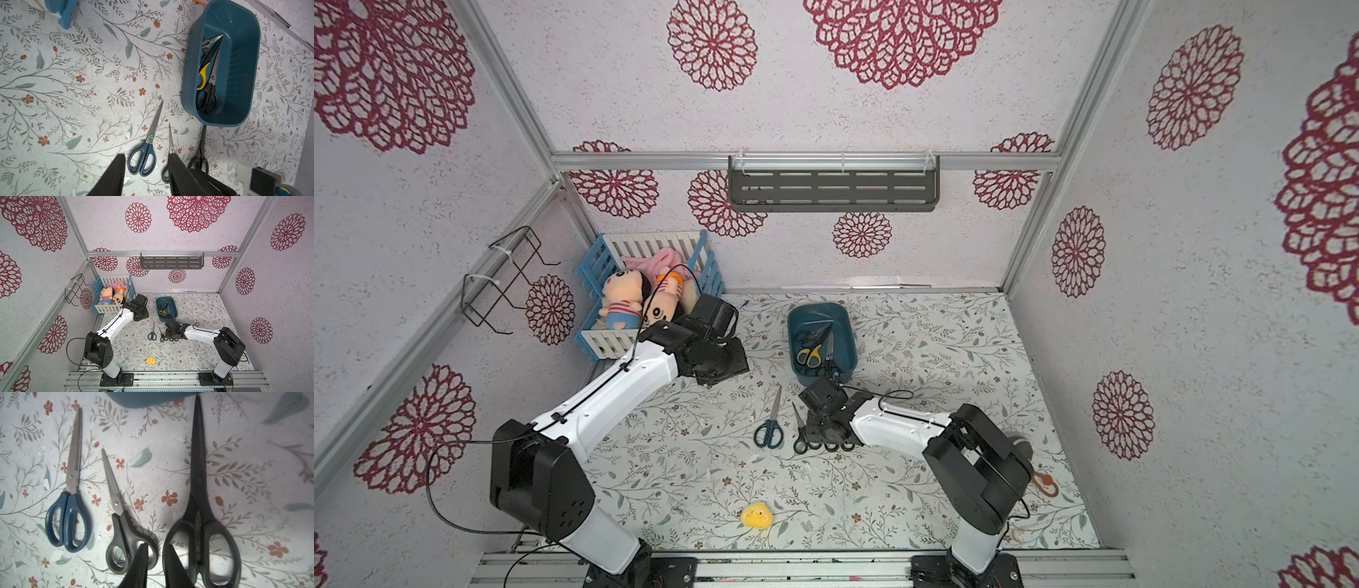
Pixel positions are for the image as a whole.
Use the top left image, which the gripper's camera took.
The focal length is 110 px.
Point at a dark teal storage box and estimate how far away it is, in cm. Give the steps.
Position in the image: (241, 68)
Edge pixels: (186, 58), (256, 68)
Size in the image = √((256 - 186)² + (68 - 58)²) = 71 px
Actual size ≈ 17.0 cm
Distance from the camera = focal length · actual size / size in the image = 110 · 17.0 / 71 = 26.3 cm
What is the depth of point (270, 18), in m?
0.329
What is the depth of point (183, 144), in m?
0.274
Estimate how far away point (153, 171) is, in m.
0.257
